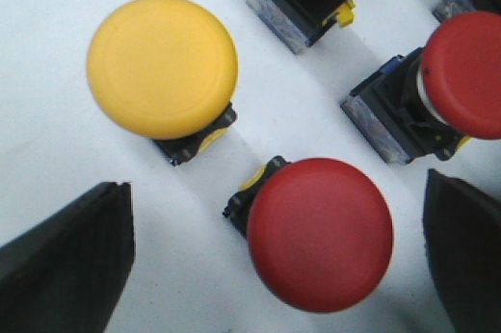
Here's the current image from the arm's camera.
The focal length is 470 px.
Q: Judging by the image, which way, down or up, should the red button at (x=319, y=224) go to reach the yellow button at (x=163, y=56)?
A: up
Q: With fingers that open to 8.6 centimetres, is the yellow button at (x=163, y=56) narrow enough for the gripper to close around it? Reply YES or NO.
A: YES
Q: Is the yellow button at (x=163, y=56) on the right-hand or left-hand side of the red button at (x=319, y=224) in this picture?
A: left
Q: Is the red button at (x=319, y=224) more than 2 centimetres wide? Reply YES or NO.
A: YES
